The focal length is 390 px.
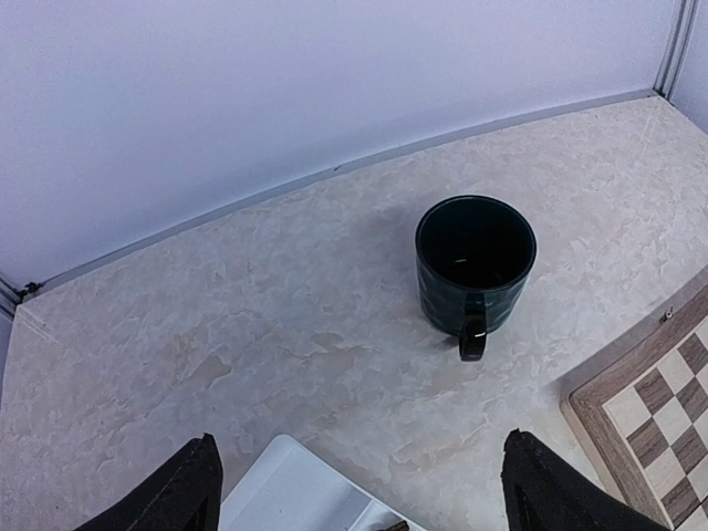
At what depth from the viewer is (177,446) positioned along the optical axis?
292 millimetres

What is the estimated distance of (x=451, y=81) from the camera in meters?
0.44

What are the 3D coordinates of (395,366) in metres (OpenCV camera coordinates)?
(0.033, 0.082, 0.313)

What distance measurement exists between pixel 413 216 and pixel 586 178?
22.2 cm

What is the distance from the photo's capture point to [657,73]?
51.3 cm

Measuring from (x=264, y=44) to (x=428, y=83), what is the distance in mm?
202

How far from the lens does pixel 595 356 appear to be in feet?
0.94

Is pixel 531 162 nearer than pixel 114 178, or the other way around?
pixel 114 178

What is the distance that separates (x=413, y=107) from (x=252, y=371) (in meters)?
0.36

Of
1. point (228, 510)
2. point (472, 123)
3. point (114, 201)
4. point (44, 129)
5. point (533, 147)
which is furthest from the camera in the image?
point (472, 123)

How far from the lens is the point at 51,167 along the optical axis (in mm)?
344

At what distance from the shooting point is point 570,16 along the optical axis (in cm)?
39.6

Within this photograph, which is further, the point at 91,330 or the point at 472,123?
the point at 472,123

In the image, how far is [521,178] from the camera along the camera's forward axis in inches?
16.33

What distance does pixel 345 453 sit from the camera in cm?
27.6

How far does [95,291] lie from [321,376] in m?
0.31

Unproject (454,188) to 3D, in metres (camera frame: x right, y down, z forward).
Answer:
(0.109, -0.086, 0.419)

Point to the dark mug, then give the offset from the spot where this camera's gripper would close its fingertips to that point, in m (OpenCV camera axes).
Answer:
[476,260], offset (0.105, -0.056, 0.241)
